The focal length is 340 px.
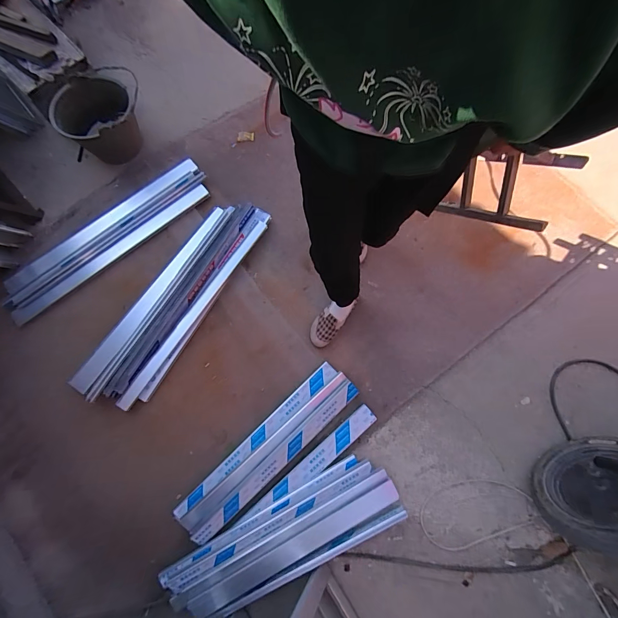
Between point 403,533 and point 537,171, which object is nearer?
point 403,533

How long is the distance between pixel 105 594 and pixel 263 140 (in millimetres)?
1700

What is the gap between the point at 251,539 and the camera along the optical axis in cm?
103.6

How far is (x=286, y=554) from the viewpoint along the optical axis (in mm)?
1033

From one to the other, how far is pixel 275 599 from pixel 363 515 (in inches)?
14.24

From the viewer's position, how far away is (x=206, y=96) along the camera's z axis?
1.542 meters

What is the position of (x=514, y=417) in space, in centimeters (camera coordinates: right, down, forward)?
(71.9, 38.1, 118.1)

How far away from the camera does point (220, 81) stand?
1538 millimetres

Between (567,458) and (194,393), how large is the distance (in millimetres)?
1253

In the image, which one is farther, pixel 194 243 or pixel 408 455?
pixel 194 243

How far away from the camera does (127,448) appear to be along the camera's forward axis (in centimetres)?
119.0

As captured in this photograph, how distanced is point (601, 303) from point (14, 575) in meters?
2.319

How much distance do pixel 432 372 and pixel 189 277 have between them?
961mm

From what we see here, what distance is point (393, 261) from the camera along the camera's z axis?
135.1 centimetres

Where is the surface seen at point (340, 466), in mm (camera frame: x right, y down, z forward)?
(104, 516, 1106)

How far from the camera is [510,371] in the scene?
1.239 m

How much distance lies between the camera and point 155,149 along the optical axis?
1.463m

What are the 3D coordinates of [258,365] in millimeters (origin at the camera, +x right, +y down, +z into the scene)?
(-185, 204, 1228)

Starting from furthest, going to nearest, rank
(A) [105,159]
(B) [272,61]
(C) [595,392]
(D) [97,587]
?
1. (A) [105,159]
2. (C) [595,392]
3. (D) [97,587]
4. (B) [272,61]

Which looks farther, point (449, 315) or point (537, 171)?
point (537, 171)

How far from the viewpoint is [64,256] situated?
1.344 m

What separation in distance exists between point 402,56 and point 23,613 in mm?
1711

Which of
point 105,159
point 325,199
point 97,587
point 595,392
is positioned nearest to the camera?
point 325,199
